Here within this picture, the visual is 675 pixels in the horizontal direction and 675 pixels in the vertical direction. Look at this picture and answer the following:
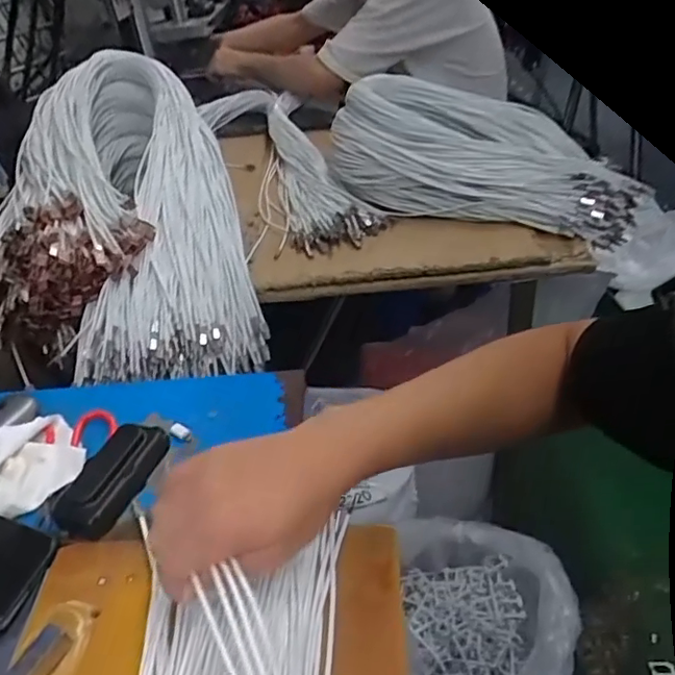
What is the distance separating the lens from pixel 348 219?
0.849 metres

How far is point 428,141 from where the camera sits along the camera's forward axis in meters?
0.892

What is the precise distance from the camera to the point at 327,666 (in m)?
0.395

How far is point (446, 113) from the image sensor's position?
0.964 m

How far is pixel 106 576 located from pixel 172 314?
0.334 meters

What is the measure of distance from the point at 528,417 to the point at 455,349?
0.591 m

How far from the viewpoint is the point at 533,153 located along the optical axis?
0.895m

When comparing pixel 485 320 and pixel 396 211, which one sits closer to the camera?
pixel 396 211

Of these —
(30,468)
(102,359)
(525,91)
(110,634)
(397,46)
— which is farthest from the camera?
(525,91)

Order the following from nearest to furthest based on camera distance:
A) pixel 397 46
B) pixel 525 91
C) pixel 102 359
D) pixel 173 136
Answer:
pixel 102 359 < pixel 173 136 < pixel 397 46 < pixel 525 91

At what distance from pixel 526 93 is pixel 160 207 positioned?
82.17 inches

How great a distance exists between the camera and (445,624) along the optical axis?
2.823 ft

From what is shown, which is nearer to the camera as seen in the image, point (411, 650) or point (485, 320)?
point (411, 650)

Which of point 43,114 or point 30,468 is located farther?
point 43,114

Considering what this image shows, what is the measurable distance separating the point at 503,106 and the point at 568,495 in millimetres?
671

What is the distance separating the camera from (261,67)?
1.256 metres

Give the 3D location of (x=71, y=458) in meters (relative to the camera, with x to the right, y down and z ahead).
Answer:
(-0.227, 0.104, 0.515)

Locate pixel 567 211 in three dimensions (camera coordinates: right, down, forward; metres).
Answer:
(0.312, -0.170, 0.818)

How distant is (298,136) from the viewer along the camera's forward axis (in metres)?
1.102

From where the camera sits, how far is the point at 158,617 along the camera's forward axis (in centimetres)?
39.4

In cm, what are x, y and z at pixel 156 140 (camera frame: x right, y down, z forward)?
(-24.4, -26.7, 81.4)

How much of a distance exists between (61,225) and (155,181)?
0.124 metres

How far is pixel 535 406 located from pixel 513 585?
0.526 meters
